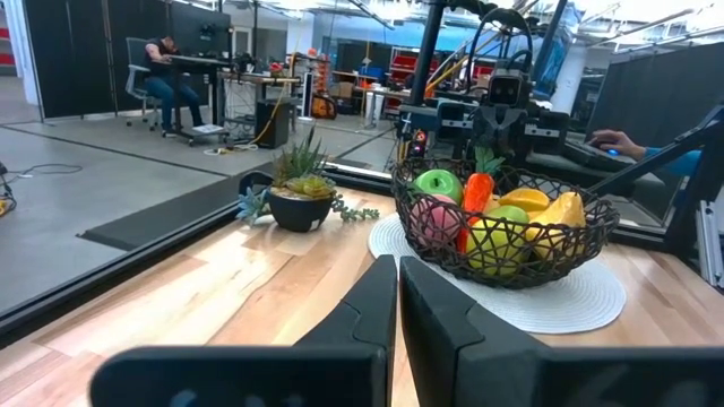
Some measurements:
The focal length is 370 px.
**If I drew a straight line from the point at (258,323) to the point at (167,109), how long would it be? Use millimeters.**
4206 mm or so.

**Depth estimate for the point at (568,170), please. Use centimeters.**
Depth: 68.4 cm.

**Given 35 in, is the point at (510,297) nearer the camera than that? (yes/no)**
yes

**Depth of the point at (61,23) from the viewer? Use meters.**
It's roughly 3.523 m from the lens.

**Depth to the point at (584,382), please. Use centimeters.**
Roughly 3.5 cm.

